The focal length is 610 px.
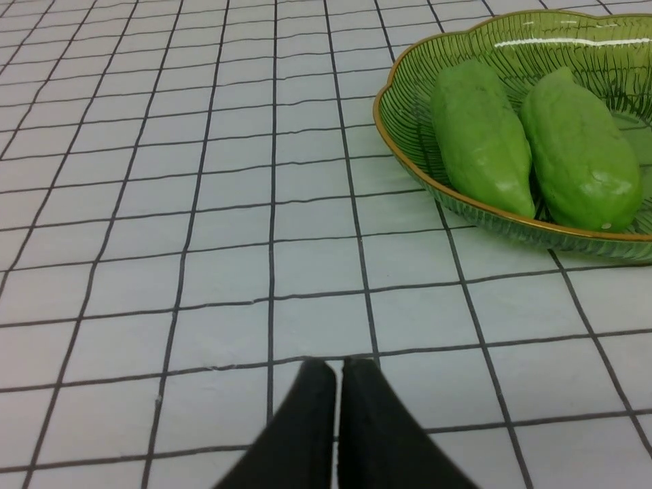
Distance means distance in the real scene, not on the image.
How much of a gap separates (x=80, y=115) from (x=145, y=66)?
0.082 m

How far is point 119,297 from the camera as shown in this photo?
1.028 feet

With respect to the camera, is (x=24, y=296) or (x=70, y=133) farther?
(x=70, y=133)

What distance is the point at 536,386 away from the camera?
0.833 feet

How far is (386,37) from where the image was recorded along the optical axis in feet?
1.726

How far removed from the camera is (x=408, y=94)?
0.404 m

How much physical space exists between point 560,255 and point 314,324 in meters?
0.130

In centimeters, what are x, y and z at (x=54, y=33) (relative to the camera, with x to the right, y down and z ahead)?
(-25.7, -20.0, 58.6)

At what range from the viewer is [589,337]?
271mm

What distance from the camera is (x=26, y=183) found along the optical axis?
0.399 metres

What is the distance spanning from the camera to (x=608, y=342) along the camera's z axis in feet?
0.880

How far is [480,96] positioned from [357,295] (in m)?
0.136

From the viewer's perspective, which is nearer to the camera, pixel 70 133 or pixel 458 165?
pixel 458 165

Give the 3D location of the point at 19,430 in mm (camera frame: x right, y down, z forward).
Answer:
(-129, 78, 258)

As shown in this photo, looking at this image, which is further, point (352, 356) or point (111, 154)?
point (111, 154)

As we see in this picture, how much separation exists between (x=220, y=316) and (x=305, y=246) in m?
0.063

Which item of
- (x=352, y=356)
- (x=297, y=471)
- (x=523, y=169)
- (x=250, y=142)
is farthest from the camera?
(x=250, y=142)

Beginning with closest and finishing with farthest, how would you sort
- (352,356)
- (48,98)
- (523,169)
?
(352,356)
(523,169)
(48,98)

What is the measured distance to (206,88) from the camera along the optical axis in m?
0.479

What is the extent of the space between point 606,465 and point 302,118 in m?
0.294

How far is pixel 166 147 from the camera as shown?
0.419m

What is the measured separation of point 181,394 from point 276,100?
0.259m

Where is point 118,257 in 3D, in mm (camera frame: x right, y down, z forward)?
(-114, 7, 336)
